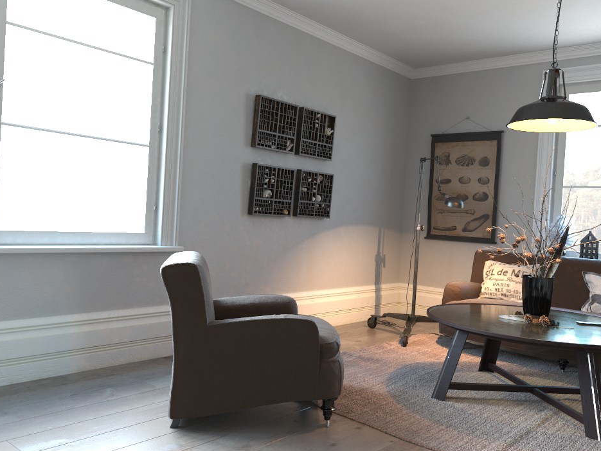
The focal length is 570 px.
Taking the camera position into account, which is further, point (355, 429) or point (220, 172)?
point (220, 172)

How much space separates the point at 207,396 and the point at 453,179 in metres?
4.14

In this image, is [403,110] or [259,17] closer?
[259,17]

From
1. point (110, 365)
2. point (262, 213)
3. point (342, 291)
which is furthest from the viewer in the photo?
point (342, 291)

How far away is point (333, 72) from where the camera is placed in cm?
534

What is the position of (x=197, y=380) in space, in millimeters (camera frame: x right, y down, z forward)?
(-484, 725, 2653)

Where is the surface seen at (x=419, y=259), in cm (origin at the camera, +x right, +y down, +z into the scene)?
(131, 37, 631)

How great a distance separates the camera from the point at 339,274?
5.59 metres

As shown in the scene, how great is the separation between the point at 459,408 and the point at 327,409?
863 millimetres

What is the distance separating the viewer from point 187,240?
413 centimetres

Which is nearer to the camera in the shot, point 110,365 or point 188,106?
point 110,365

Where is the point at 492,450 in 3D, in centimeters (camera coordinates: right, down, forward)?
(87, 102, 261)

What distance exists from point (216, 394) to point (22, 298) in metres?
1.38

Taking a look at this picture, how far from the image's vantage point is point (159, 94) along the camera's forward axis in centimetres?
393

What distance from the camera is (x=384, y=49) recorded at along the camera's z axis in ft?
18.6

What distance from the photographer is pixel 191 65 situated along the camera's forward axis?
4.08 metres

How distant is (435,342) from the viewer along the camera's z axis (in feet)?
15.9

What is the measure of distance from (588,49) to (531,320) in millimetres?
3117

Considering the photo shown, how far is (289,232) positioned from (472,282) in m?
1.71

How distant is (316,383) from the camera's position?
2.74 meters

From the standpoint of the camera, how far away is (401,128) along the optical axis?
6.32 metres

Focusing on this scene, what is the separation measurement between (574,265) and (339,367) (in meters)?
2.83

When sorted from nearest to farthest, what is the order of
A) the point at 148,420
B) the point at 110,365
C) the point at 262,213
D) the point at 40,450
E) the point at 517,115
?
the point at 40,450 → the point at 148,420 → the point at 517,115 → the point at 110,365 → the point at 262,213
